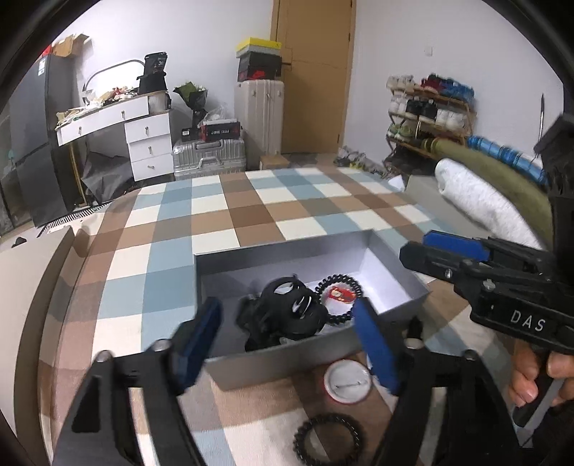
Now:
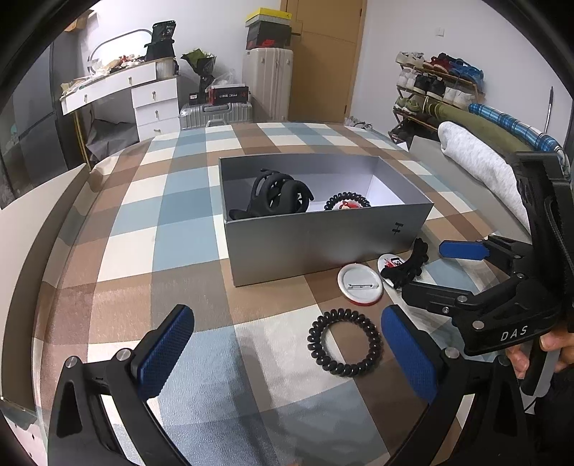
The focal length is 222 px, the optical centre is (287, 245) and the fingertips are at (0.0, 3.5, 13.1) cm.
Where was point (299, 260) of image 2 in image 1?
[284, 369]
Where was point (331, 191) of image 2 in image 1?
[321, 271]
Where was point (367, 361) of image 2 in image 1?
[348, 458]
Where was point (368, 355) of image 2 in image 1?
[350, 452]
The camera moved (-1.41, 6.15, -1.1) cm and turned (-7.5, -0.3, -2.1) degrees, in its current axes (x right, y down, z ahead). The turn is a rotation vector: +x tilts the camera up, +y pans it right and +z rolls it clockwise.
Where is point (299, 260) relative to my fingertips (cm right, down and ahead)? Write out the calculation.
Same point in image 1: (284, 369)
Lens distortion: too large to triangulate
Depth by eye ≈ 16.5 cm
Right of the camera = (x − centre x) × depth / focal length = (299 − 287) × 16.5 / 222 = 0.9 cm
Down from the camera = (y − centre y) × depth / focal length = (260 − 245) × 16.5 / 222 = 1.1 cm
From the fingertips = (right, down, depth) − fingertips = (0.9, 1.1, 16.5) − (0.0, 3.5, 13.1) = (0.9, -2.4, 3.4) cm
Is that point where the fingertips would close? no
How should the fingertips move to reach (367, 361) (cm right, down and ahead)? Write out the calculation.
Same point in image 1: (348, 458)
Lens distortion: too large to triangulate
Depth by eye ≈ 12.4 cm
Right of the camera ≈ 5.2 cm
Down from the camera ≈ 7.6 cm
From the fingertips = (right, down, depth) − fingertips = (5.2, 7.6, 12.4) − (0.0, 3.5, 13.1) = (5.2, 4.1, -0.7) cm
Is that point where the fingertips would close? no
